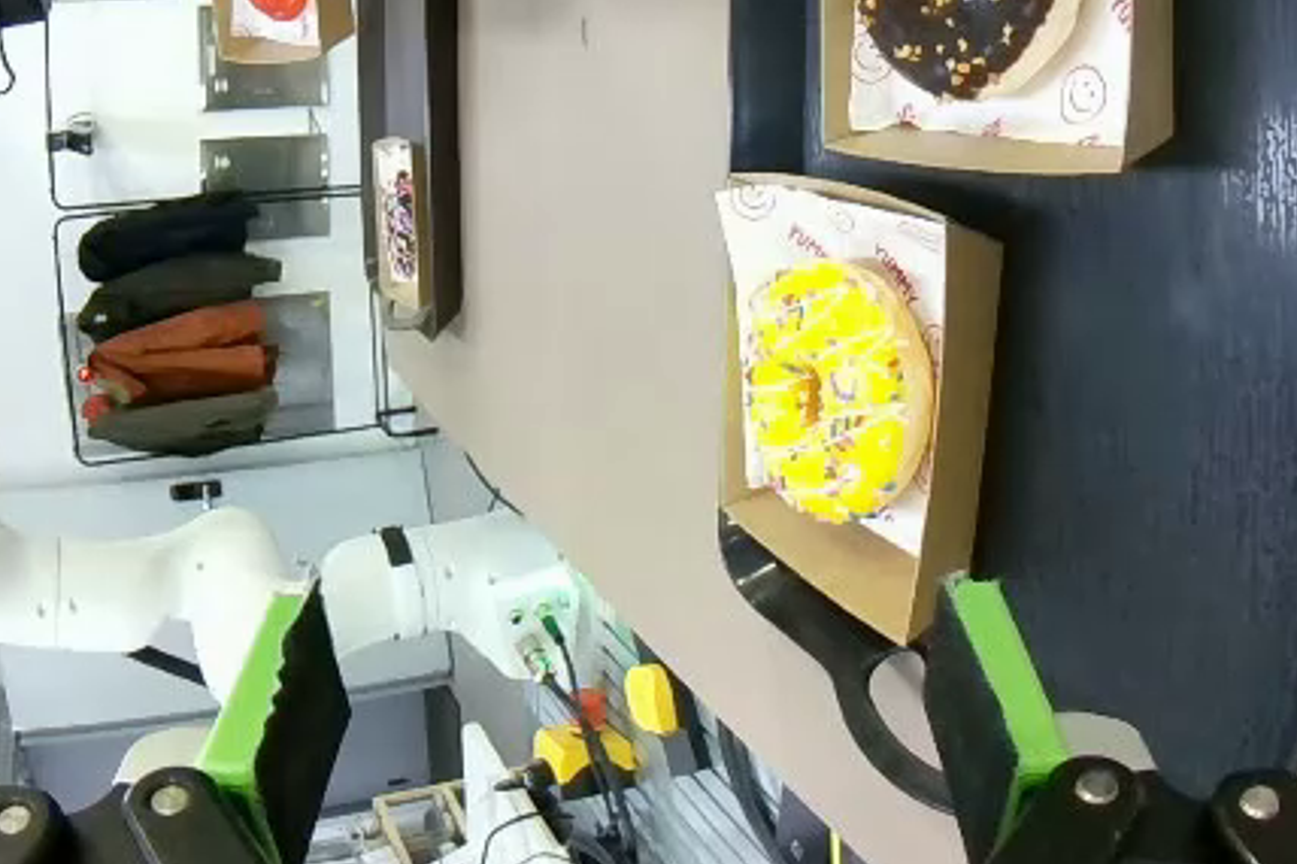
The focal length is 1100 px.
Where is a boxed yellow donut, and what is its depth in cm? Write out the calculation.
Location: (865, 295)
Edge pixels: (831, 599), (861, 188)
Size in the image = √((861 - 831)² + (599 - 188)²) = 412 px
Actual size ≈ 14.9 cm
Distance from the camera = focal length · actual size / size in the image = 1100 · 14.9 / 412 = 39.8 cm
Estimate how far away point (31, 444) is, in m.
3.840
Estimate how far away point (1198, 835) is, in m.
0.085
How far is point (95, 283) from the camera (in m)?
3.862
